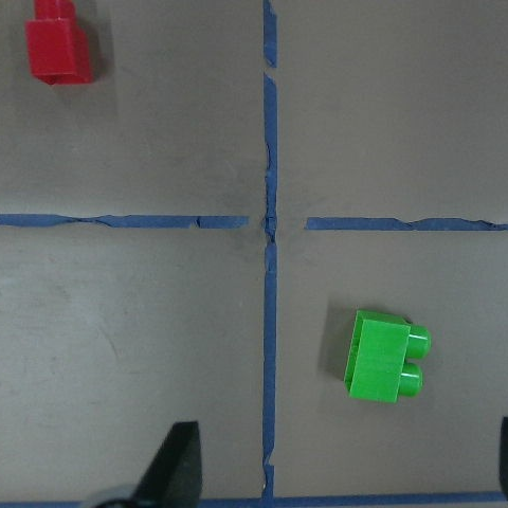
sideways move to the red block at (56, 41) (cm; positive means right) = -18.7
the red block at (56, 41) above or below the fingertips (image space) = above
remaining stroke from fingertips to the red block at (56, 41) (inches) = 7.8
